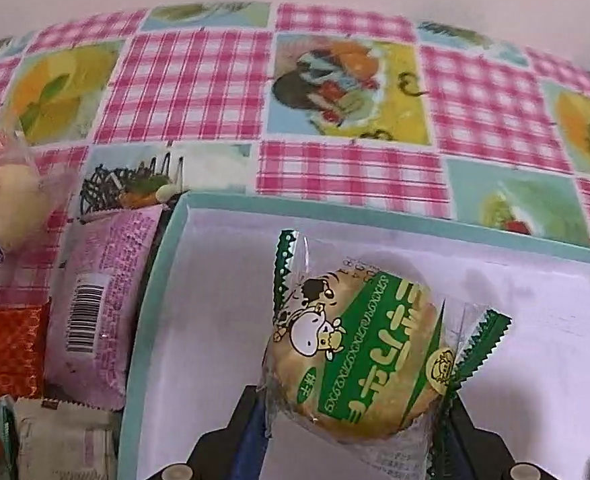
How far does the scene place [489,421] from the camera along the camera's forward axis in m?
0.185

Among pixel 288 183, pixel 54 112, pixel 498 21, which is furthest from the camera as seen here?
pixel 498 21

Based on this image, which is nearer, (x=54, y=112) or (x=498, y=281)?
(x=498, y=281)

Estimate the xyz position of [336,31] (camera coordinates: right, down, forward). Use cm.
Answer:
(3.0, -18.2, 32.5)

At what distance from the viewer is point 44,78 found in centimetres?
29.9

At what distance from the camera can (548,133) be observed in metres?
0.300

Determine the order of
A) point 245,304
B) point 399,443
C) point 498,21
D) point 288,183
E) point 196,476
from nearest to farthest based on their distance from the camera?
point 196,476 → point 399,443 → point 245,304 → point 288,183 → point 498,21

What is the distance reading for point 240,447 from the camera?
0.084 metres

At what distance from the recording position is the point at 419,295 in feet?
0.352

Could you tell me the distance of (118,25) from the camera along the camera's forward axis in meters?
0.327

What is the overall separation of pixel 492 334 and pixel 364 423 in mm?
43

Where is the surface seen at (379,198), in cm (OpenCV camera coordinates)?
(5.2, -2.6, 25.4)

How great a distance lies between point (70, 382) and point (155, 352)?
4.6cm

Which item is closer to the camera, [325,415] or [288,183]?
[325,415]

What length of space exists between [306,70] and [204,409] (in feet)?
0.811

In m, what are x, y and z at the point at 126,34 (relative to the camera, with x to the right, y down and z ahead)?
(-0.155, -0.187, 0.319)

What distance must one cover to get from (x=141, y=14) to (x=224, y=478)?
396 mm

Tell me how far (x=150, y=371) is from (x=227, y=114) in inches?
7.06

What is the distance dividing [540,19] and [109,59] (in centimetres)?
40.8

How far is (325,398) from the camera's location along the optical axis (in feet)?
0.318

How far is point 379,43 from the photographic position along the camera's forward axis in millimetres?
322

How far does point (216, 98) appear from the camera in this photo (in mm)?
287

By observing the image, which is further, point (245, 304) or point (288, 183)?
point (288, 183)
